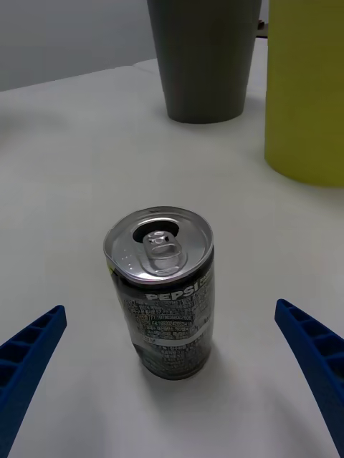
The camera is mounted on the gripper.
width (the can): 4.8 centimeters
